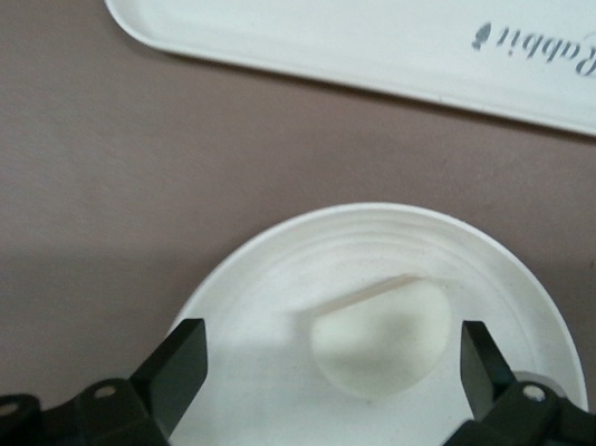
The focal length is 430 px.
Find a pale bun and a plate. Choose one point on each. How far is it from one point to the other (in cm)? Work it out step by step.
Pale bun: at (380, 341), depth ≈ 18.7 cm
Plate: at (247, 302), depth ≈ 20.4 cm
Gap in the image plane ≈ 6.3 cm
Depth gap = 20.4 − 18.7 = 1.7 cm
Distance = √(gap in the image plane² + depth gap²) = √(6.3² + 1.7²) = 6.5 cm
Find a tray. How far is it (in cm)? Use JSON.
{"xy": [336, 1], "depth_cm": 22.8}
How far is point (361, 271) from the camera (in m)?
0.210
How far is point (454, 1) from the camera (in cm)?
23.6
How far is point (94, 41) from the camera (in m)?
0.217
